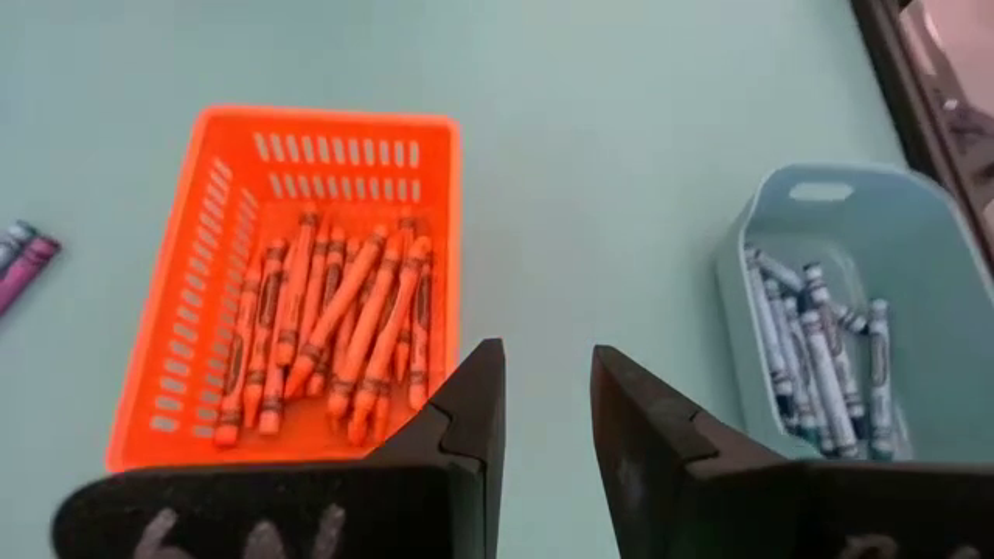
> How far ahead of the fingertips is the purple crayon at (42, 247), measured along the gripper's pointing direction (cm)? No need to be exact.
The purple crayon at (42, 247): 13 cm.
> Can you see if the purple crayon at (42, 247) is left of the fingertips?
Yes
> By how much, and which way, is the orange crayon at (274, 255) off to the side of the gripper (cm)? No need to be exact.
12 cm left.
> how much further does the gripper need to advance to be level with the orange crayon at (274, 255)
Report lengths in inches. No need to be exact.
Roughly 5 in ahead of the tips.
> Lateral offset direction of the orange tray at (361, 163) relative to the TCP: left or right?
Pretty sure it's left.
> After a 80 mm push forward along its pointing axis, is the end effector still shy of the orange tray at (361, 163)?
Yes
